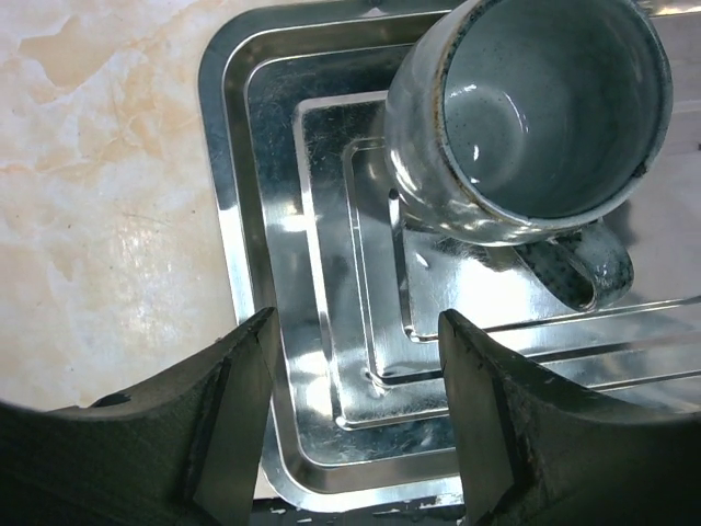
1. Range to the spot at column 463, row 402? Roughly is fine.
approx. 0.11 m
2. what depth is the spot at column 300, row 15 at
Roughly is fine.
approx. 0.20 m
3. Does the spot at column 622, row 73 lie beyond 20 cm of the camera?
no
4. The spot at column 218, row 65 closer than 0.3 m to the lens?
yes
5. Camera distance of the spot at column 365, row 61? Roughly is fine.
approx. 0.21 m
